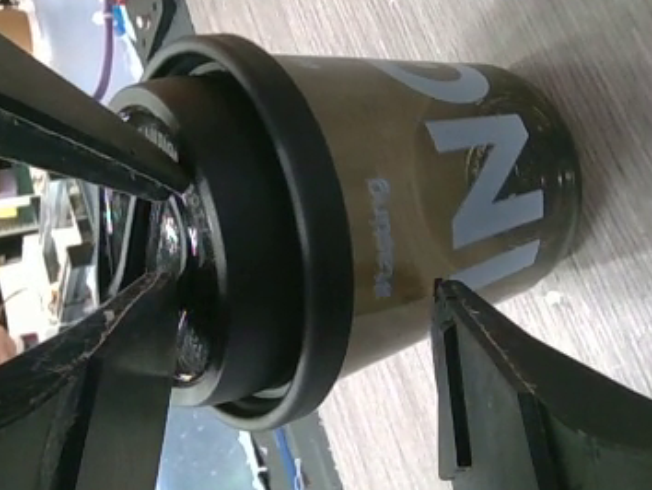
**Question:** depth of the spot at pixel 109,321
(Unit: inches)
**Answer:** 4.5 inches.

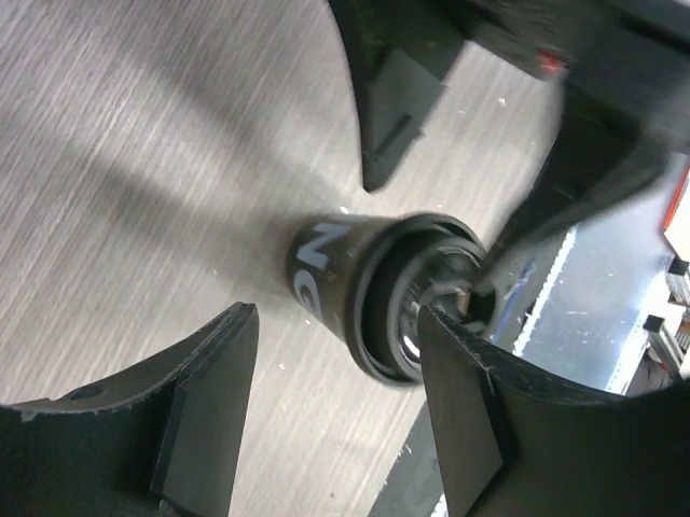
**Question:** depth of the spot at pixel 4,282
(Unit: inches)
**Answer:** 7.3 inches.

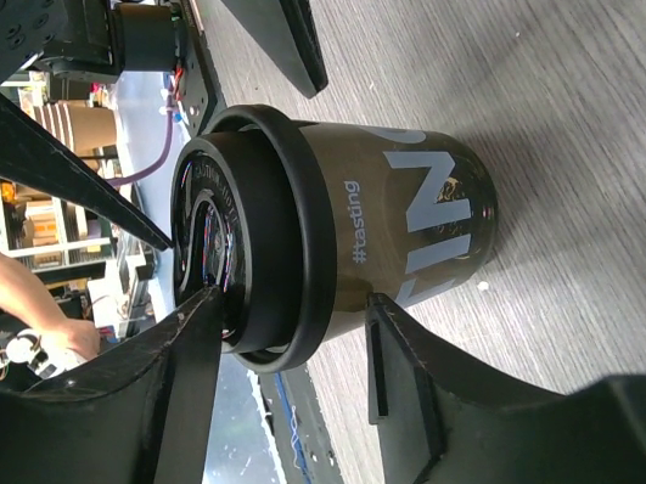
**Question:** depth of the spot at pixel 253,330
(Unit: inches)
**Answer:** 5.3 inches.

